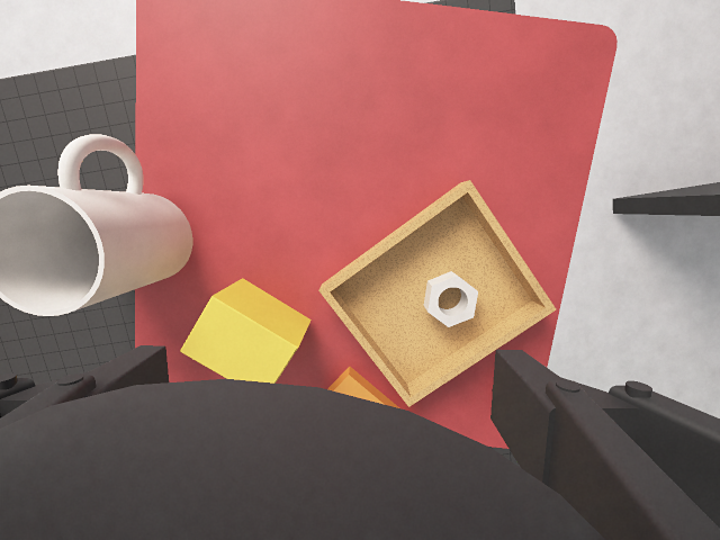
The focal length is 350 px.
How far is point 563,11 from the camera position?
1113mm

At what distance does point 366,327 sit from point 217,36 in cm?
26.7

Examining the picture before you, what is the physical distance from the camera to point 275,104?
288mm

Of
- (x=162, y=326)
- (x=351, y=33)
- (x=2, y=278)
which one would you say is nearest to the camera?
(x=2, y=278)

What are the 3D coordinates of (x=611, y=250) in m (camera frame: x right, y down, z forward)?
(0.883, -0.069, 1.241)

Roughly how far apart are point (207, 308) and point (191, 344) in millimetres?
30

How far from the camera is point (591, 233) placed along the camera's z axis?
1.231 m

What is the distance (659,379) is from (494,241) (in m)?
1.504

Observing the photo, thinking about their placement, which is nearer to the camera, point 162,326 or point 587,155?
point 587,155

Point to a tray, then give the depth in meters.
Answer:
(401, 290), 0.311 meters

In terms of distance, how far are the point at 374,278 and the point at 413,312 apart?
47mm

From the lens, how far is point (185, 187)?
300 mm

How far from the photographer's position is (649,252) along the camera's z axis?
4.072ft

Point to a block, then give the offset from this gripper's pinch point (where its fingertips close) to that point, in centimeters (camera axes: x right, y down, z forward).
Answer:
[245, 334], offset (-7.3, 1.2, 14.6)

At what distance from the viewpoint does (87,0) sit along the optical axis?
3.668 ft

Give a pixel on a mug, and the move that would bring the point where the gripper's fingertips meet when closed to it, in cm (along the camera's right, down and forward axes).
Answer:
(66, 248), offset (-20.9, -5.0, 15.6)

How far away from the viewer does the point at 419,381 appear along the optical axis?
31.6 cm

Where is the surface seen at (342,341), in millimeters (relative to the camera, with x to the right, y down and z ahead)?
(-16, 65, 322)

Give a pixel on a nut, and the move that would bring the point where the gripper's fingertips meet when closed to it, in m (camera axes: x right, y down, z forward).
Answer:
(457, 311), offset (0.092, 0.001, 0.195)

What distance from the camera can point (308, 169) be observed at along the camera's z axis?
0.973 ft
